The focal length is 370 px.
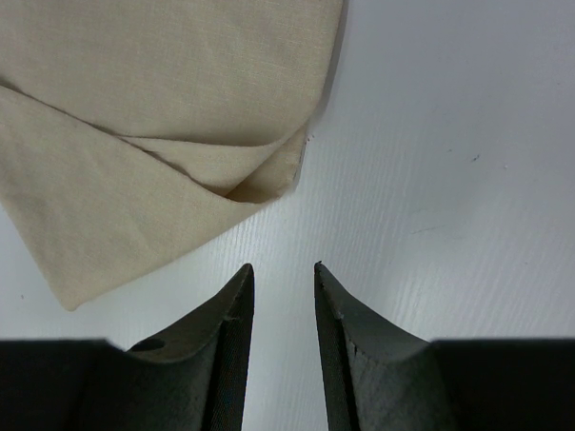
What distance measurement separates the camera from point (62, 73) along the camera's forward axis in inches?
11.68

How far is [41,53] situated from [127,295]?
214 mm

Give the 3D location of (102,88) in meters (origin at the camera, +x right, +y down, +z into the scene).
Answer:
(-0.145, -0.100, 0.289)

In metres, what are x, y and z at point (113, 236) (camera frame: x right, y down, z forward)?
(-0.147, 0.018, 0.313)

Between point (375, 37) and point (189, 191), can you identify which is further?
point (189, 191)

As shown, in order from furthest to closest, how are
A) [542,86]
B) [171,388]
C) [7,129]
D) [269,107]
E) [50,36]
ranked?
[7,129]
[50,36]
[269,107]
[542,86]
[171,388]

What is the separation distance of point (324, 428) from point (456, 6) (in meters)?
0.319

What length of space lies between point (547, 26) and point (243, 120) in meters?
0.186

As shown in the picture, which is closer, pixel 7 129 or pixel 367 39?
pixel 367 39

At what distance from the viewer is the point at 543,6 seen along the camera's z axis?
0.648ft

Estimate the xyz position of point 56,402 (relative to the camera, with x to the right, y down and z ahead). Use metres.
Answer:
(-0.019, 0.016, 0.031)

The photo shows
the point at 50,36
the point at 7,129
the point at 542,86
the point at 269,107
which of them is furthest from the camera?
the point at 7,129

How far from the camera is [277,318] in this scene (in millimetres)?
295

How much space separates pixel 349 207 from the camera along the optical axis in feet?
0.839

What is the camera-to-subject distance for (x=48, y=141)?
0.316 m

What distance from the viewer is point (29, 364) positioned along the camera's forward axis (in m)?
0.033

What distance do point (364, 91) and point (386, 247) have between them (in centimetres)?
10.4

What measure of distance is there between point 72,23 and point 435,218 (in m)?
0.304

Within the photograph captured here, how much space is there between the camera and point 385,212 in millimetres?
250

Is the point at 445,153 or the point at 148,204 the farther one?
the point at 148,204

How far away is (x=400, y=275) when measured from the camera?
257 millimetres

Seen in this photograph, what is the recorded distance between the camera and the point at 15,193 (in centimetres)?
34.2

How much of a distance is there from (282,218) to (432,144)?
0.371 ft
